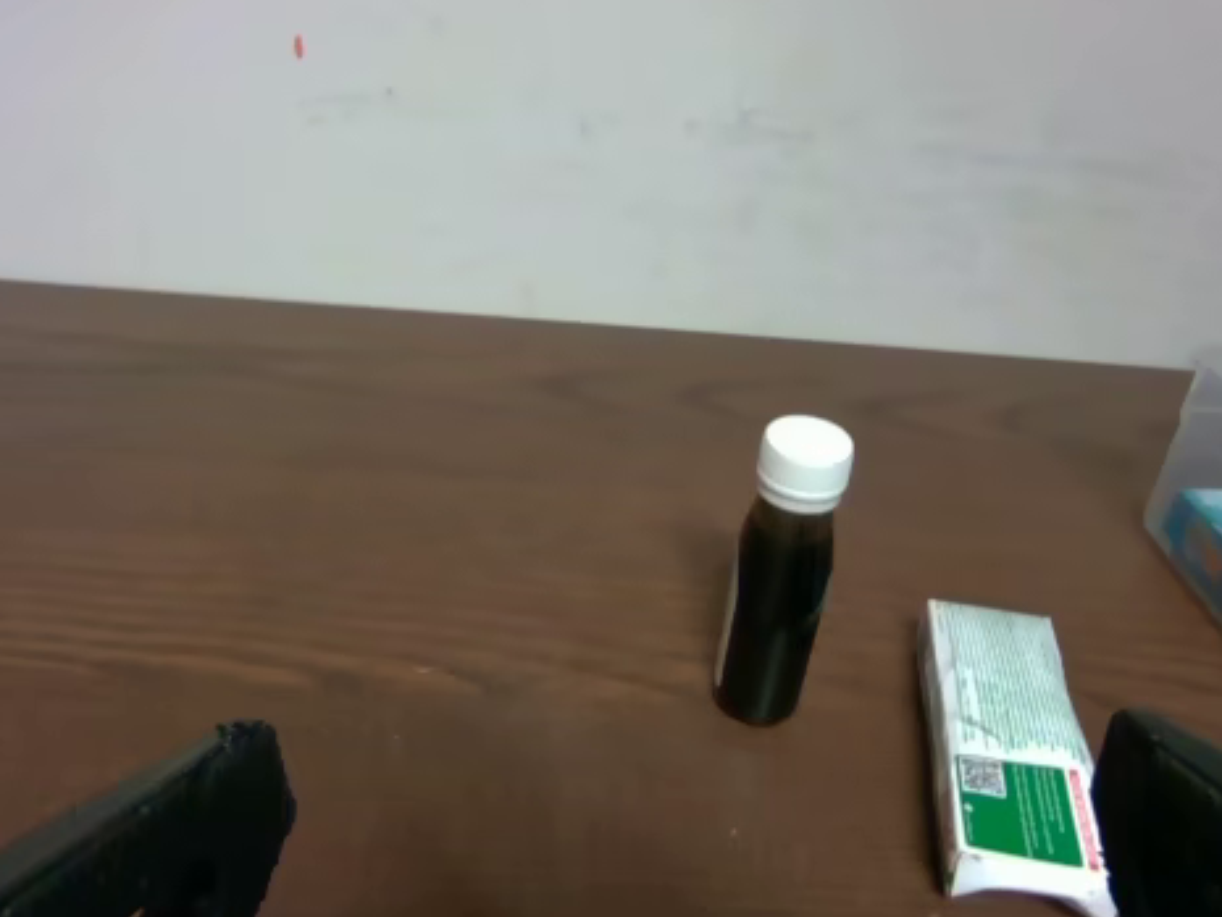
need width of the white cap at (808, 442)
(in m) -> roughly 0.027 metres
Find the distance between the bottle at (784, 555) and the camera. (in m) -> About 0.281 metres from the camera.
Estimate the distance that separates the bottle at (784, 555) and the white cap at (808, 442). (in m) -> Estimated: 0.039 metres.
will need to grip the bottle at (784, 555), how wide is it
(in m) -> Best guess: 0.032 metres.
